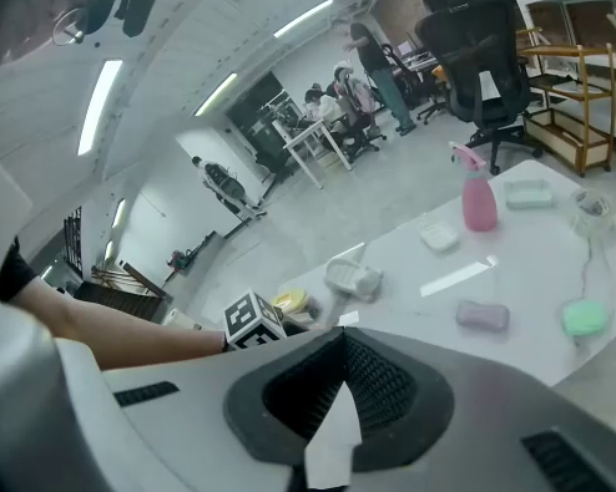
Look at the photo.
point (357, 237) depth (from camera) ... 134 centimeters
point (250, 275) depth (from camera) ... 220 centimeters
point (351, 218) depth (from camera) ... 156 centimeters
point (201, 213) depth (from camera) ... 409 centimeters
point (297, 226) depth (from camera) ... 223 centimeters
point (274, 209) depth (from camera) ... 338 centimeters
